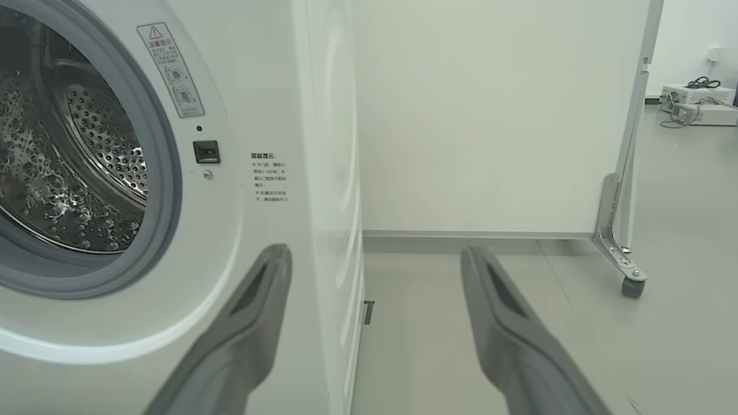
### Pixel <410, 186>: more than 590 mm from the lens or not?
yes

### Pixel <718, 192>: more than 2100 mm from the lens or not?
no

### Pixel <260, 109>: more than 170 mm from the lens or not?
yes

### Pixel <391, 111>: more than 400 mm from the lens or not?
yes

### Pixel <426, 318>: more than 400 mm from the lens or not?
yes

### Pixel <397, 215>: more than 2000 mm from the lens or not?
no

